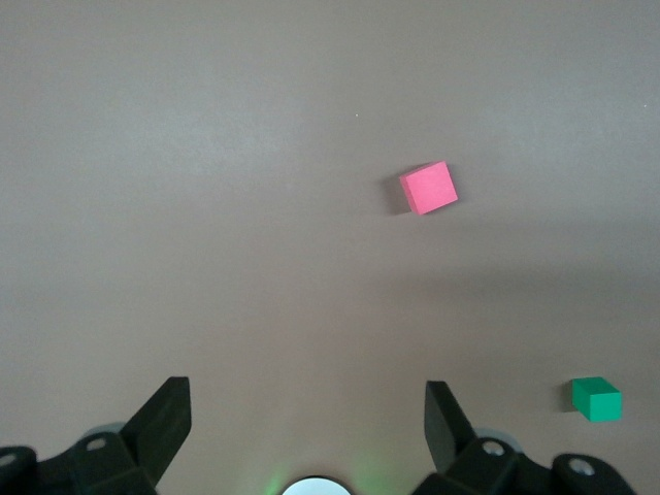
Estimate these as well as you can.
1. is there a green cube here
yes
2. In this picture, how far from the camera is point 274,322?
674 millimeters
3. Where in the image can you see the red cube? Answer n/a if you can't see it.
430,188
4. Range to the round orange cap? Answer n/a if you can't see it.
n/a
